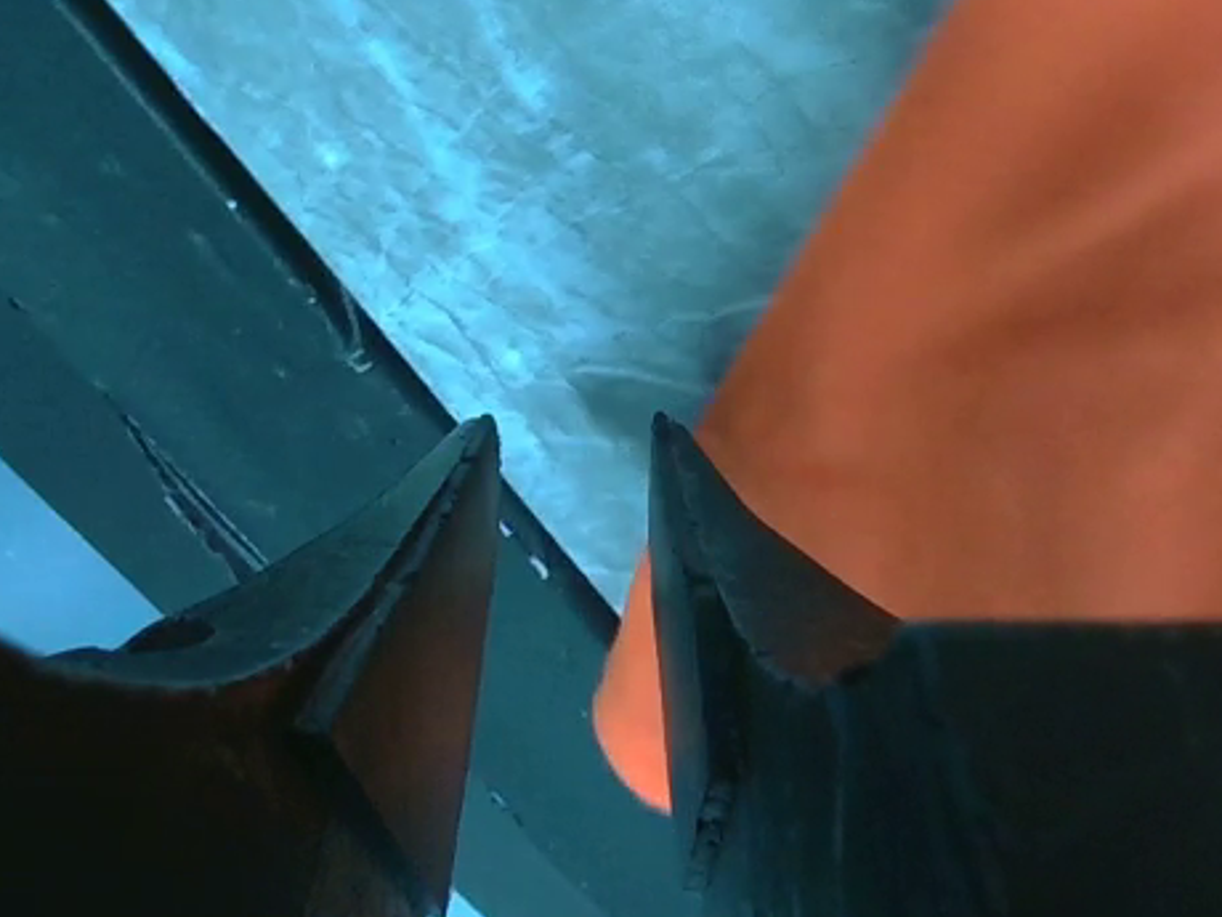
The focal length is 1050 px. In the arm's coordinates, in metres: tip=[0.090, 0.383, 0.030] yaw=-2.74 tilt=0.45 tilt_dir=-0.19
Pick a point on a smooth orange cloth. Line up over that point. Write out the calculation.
Smooth orange cloth: pixel (1093, 357)
Where the gripper would land: (612, 378)
Gap right in the image ≈ 0.064 m
Gap up in the image ≈ 0.023 m
Image right, in the arm's axes = (cos(yaw), sin(yaw)) = (cos(-2.74), sin(-2.74)) = (-0.920, -0.391)
Image up, in the arm's axes = (-sin(yaw), cos(yaw)) = (0.391, -0.920)
Move = gap right × image right + gap up × image up = 0.064 × (-0.920, -0.391) + 0.023 × (0.391, -0.920) = (-0.050, -0.046) m
New position = tip + move = (0.090, 0.383) + (-0.050, -0.046) = (0.040, 0.337) m
Length of the move = √((-0.050)² + (-0.046)²) = 0.068 m
Lined up before moving (within 0.02 m)? 0.068 ≥ 0.02, so no
